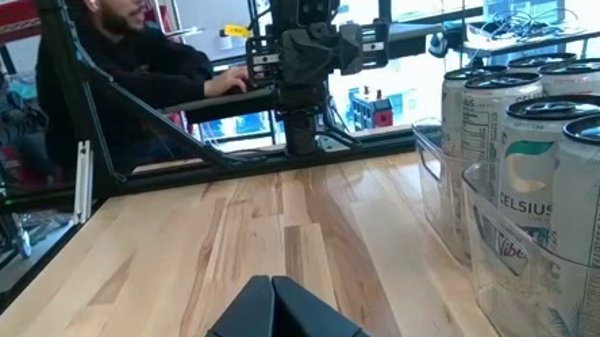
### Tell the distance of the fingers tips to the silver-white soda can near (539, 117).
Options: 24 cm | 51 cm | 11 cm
24 cm

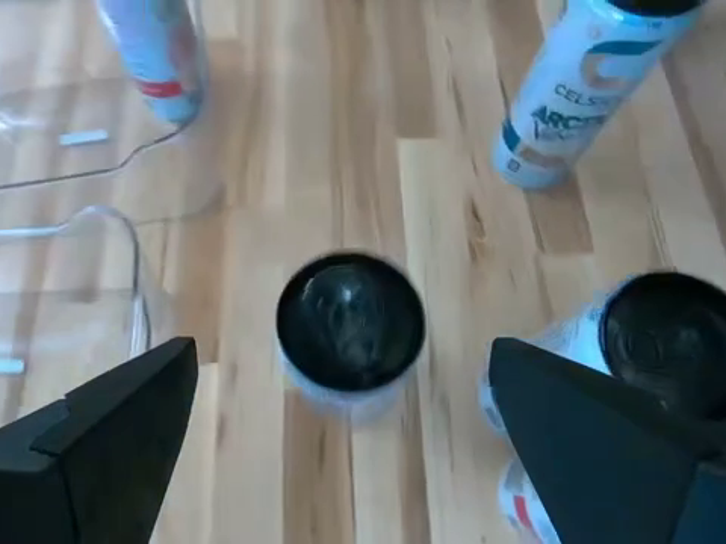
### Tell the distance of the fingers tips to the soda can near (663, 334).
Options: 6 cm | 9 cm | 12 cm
12 cm

